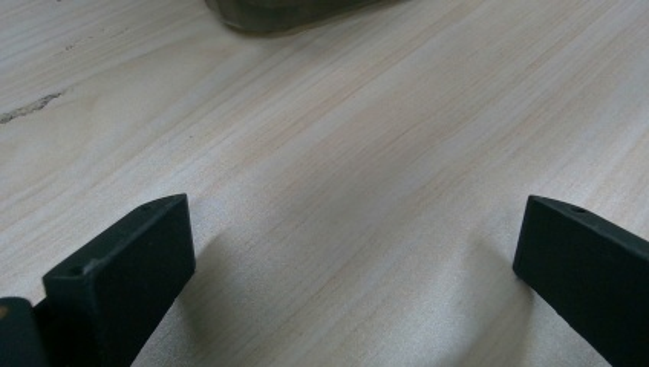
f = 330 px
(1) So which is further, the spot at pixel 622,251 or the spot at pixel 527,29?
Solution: The spot at pixel 527,29
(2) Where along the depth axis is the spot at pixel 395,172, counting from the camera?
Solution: 11.5 centimetres
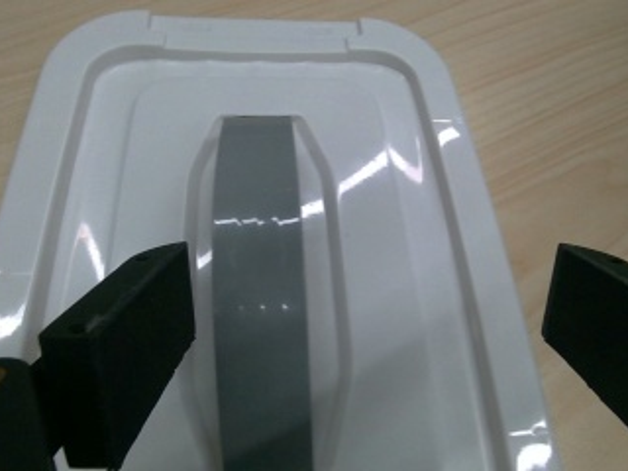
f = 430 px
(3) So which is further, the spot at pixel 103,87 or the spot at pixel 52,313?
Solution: The spot at pixel 103,87
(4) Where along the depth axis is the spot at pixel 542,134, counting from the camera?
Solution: 19.3 centimetres
